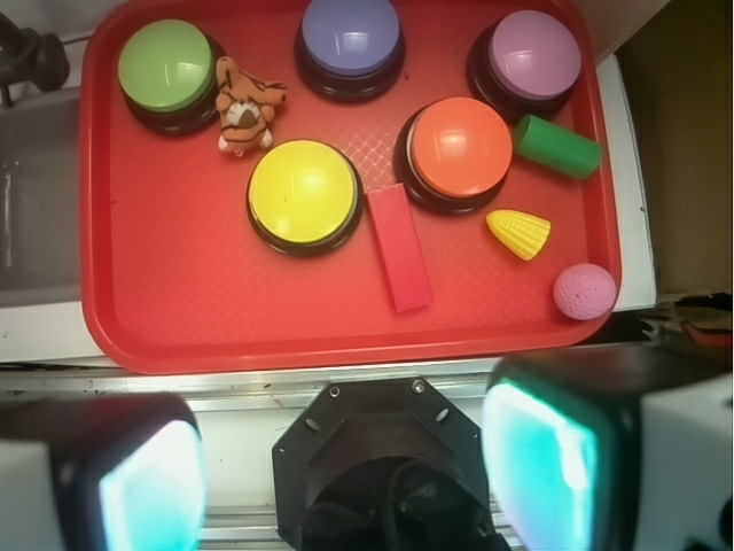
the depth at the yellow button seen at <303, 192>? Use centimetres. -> 25.6
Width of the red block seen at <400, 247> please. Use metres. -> 0.029
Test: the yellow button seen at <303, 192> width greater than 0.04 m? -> yes
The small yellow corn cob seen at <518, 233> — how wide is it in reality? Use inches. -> 1.1
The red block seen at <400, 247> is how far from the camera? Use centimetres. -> 28.0
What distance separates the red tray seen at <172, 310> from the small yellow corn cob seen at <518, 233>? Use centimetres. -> 26.6
